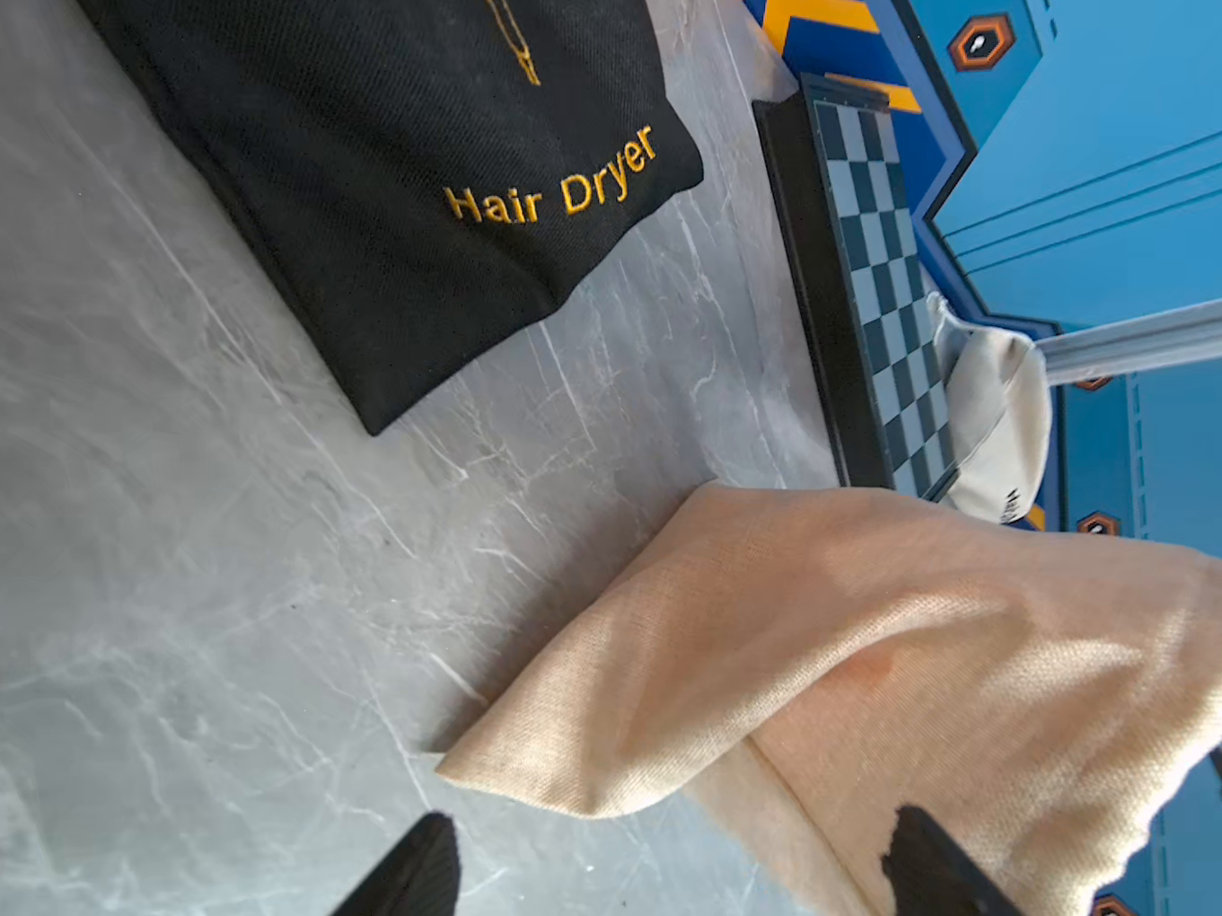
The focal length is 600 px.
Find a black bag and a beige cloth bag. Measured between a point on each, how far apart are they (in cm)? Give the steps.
Black bag: pixel (430, 134), depth ≈ 18.8 cm
Beige cloth bag: pixel (843, 654), depth ≈ 17.4 cm
Offset in the image plane ≈ 19.3 cm
Depth offset = 18.8 - 17.4 = 1.4 cm
Distance = √(offset in the image plane² + depth offset²) = √(19.3² + 1.4²) = 19.4 cm
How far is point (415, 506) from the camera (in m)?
0.229
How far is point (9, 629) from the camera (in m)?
0.152
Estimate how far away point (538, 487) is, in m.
0.269
